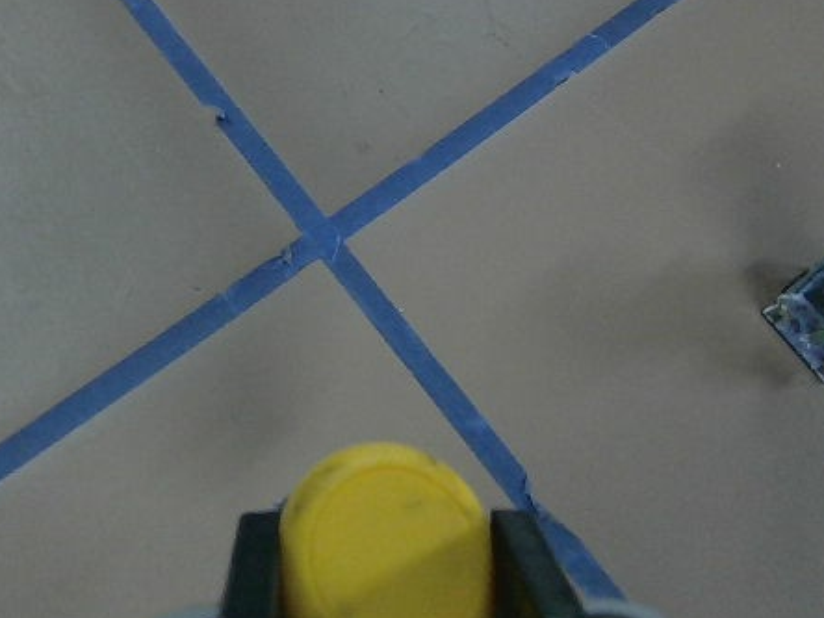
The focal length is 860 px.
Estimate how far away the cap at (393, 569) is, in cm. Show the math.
True size ≈ 3.6 cm
Edge pixels: (281, 569), (492, 569)
Size in the image = 492 - 281 = 211 px
Depth = focal length × true size / size in the image = 860 × 3.6 / 211 = 14.7 cm
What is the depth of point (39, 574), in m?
0.260
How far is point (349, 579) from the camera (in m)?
0.142
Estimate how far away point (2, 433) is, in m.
0.271
